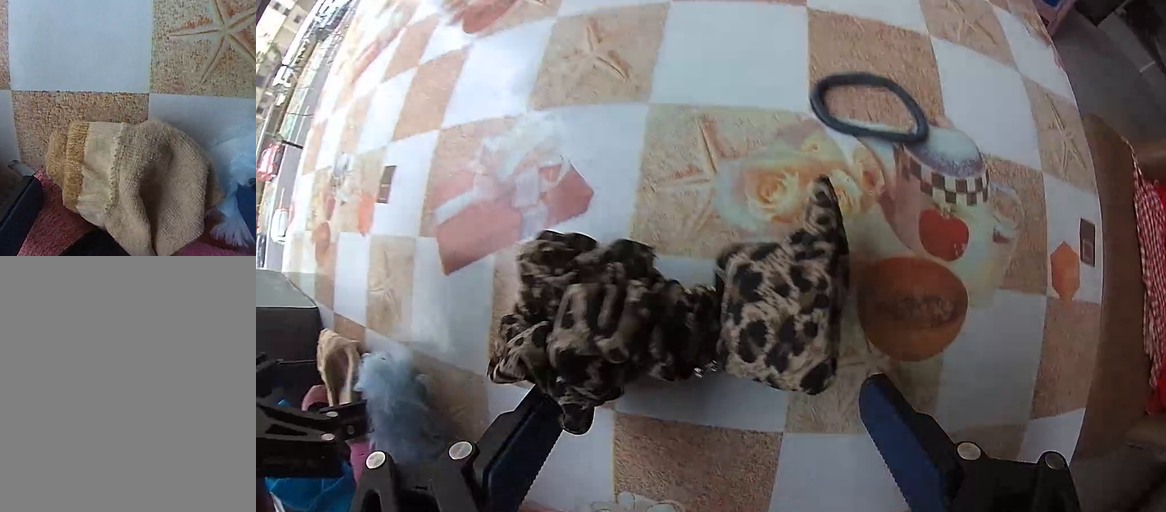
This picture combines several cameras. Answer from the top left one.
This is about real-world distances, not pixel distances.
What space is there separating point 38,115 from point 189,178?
74 mm

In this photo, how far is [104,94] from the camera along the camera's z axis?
0.11 metres

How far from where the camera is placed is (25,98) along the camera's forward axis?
114mm

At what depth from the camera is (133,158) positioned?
0.280 feet

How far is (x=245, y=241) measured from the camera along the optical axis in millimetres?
104

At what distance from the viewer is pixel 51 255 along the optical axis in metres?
0.10

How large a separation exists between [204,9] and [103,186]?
0.08 metres

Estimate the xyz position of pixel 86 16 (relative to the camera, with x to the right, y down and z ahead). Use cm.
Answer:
(-1.7, -4.6, 9.8)

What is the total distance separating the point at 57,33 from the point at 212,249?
12.2 cm

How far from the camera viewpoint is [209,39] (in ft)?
0.32

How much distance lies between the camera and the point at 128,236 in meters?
0.10

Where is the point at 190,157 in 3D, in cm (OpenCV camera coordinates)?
(2.3, 1.1, 9.4)

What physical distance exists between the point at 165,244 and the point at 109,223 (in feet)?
0.08

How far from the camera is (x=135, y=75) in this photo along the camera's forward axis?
10.7 centimetres

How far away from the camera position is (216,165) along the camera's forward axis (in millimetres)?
103

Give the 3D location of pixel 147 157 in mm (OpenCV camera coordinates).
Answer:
(7, 10, 87)

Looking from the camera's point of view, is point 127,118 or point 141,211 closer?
point 141,211

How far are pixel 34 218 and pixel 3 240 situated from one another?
0.03 meters

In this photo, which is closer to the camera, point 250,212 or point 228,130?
point 250,212

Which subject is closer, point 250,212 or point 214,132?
point 250,212

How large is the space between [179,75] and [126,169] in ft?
0.15
